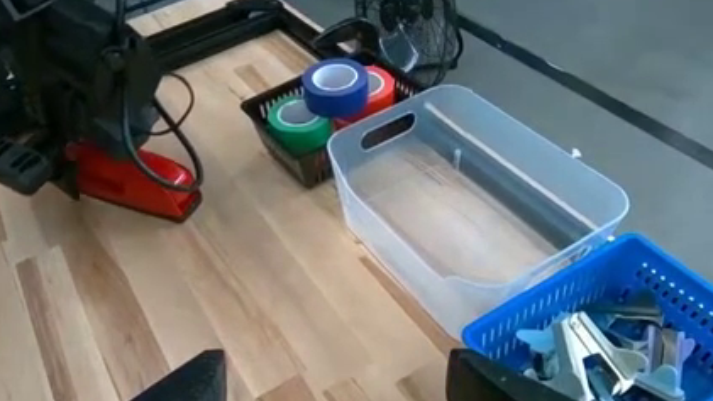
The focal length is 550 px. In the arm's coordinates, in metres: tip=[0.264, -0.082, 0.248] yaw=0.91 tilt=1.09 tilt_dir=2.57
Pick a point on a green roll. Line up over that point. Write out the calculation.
Green roll: pixel (300, 129)
Going straight down, the gripper lands: below the picture
Error right in the picture ≈ -0.038 m
Error up in the picture ≈ 0.382 m
Picture right, in the arm's axes = (cos(yaw), sin(yaw)) = (cos(0.91), sin(0.91)) = (0.614, 0.790)
Picture up, in the arm's axes = (-sin(yaw), cos(yaw)) = (-0.790, 0.614)
Move = error right * picture right + error up * picture up = -0.038 * (0.614, 0.790) + 0.382 * (-0.790, 0.614) = (-0.325, 0.205) m
New position = tip + move = (0.264, -0.082) + (-0.325, 0.205) = (-0.061, 0.123) m
Distance to move = sqrt((-0.325)^2 + 0.205^2) = 0.384 m
Already lined up (within 0.02 m)? 0.384 >= 0.02, so no
